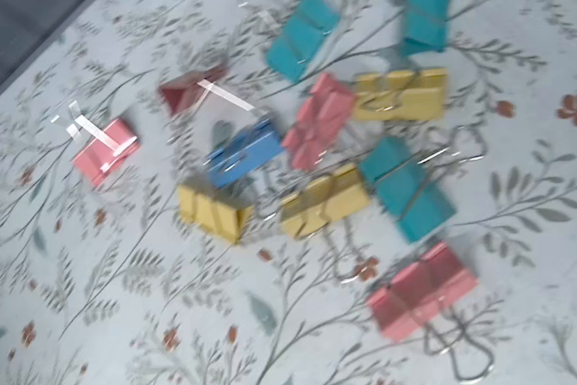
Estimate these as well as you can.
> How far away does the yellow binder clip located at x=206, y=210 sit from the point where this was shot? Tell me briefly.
Maybe 28.8 cm.
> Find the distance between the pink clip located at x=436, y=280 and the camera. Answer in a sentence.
The pink clip located at x=436, y=280 sits about 21.7 cm away.
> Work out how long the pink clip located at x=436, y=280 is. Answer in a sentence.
I'd guess 5.1 cm.
